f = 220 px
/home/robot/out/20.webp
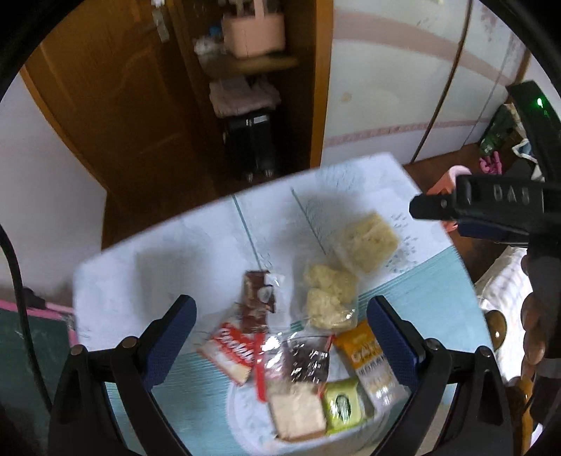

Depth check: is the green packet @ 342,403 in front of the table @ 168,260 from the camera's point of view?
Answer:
Yes
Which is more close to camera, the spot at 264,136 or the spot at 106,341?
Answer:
spot at 106,341
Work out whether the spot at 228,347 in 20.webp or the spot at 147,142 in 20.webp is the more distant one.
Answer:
spot at 147,142 in 20.webp
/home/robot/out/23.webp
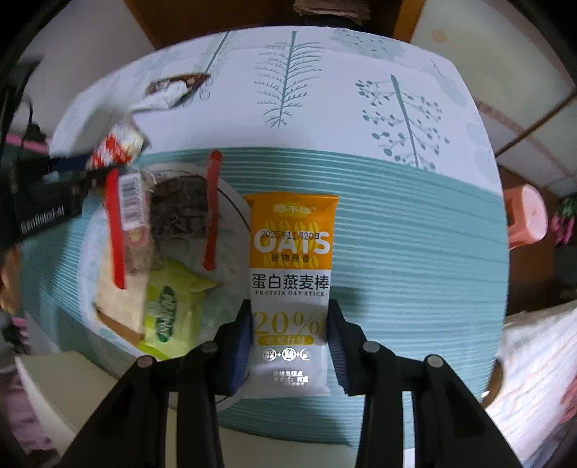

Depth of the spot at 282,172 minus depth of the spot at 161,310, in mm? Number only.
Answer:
21
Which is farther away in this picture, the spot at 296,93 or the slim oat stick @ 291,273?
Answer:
spot at 296,93
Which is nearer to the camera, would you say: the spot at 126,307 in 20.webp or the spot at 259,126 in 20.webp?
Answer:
spot at 126,307 in 20.webp
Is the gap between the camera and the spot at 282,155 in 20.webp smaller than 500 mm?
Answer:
No
